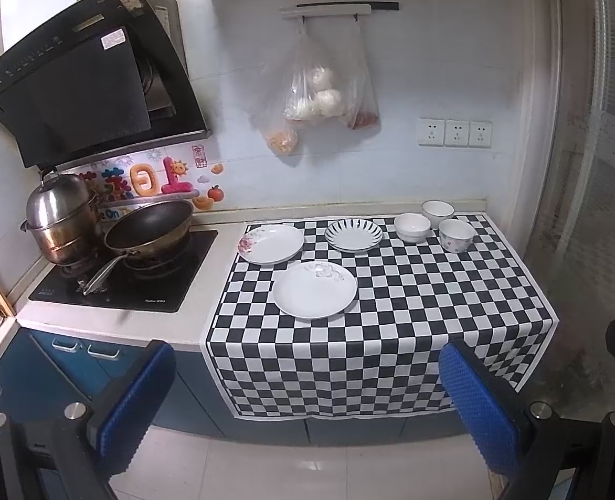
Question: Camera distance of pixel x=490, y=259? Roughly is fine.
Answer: approx. 792 mm

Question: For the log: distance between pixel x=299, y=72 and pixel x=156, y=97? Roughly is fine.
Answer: approx. 394 mm

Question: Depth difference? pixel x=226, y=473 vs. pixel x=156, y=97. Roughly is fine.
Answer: approx. 257 mm

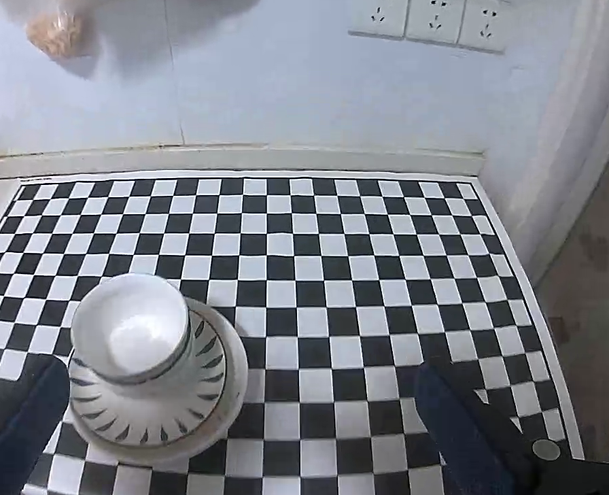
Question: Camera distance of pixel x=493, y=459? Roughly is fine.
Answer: approx. 77 mm

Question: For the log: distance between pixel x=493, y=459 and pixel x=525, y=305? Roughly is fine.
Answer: approx. 518 mm

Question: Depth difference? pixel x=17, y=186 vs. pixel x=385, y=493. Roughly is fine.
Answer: approx. 260 mm

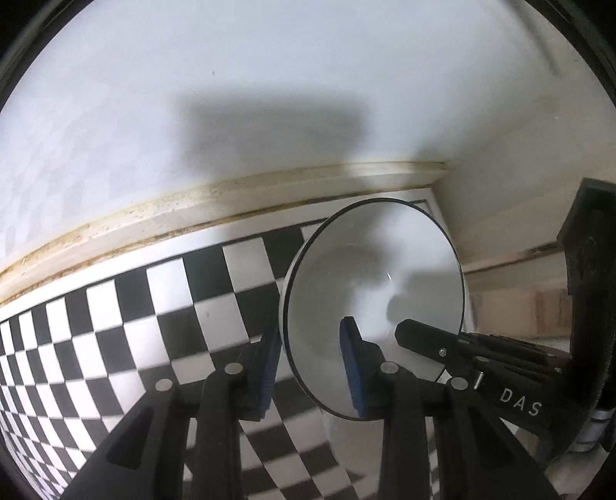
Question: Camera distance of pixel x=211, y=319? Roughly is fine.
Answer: approx. 180 mm

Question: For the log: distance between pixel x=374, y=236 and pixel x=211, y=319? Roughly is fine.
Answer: approx. 143 mm

